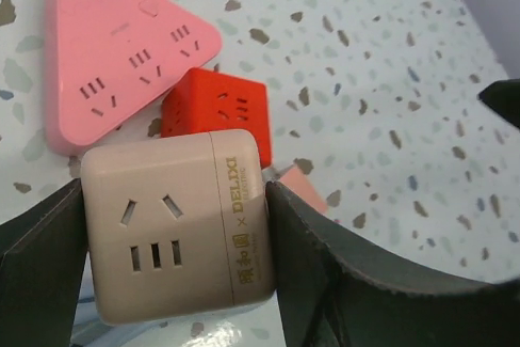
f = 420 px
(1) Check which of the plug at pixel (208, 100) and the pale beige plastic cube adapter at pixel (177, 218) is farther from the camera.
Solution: The plug
